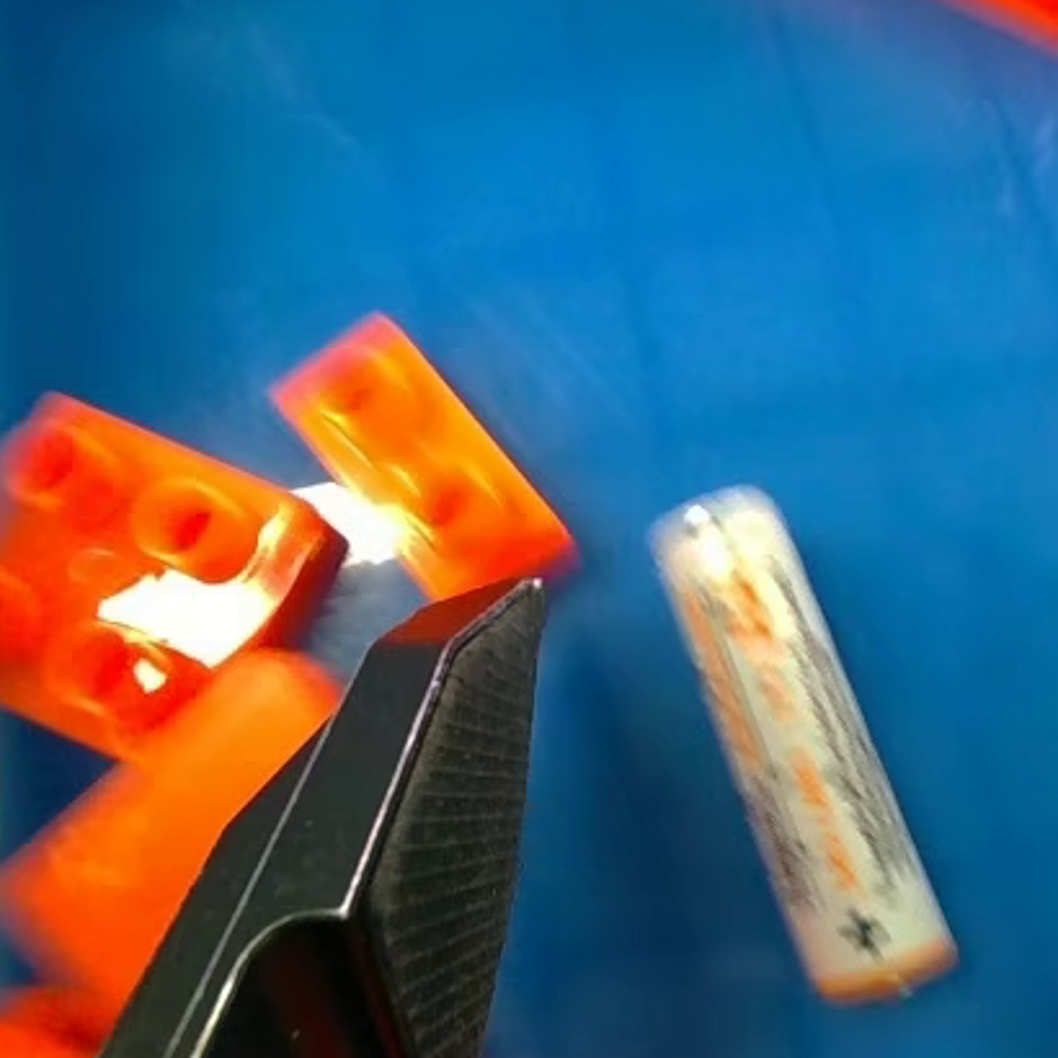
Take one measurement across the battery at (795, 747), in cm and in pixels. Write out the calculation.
Actual span ~ 1.5 cm
Edge pixels: (731, 773), (863, 720)
Span in pixels = sqrt((863 - 731)**2 + (773 - 720)**2) = 142 px
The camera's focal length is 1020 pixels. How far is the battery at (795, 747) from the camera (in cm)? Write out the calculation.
Distance = focal length * actual span / span in pixels = 1020 * 1.5 / 142 = 10.8 cm
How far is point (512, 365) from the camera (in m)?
0.13
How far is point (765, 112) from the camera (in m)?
0.14
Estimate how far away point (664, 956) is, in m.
0.11
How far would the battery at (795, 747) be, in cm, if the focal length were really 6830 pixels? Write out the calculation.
Distance = focal length * actual span / span in pixels = 6830 * 1.5 / 142 = 72.1 cm
